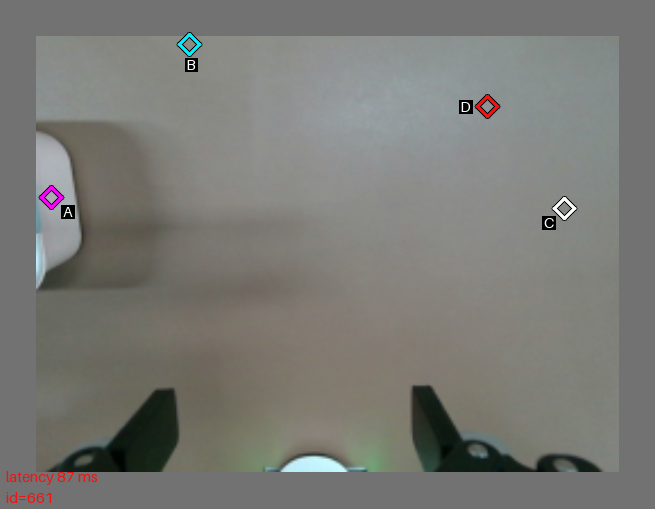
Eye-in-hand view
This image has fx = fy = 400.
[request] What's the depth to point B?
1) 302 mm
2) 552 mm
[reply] 2
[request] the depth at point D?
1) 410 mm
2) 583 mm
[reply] 2
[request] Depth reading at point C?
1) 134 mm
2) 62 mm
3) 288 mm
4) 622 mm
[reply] 4
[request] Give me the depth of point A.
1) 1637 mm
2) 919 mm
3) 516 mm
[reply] 3
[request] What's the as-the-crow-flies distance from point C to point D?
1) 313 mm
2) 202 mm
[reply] 2
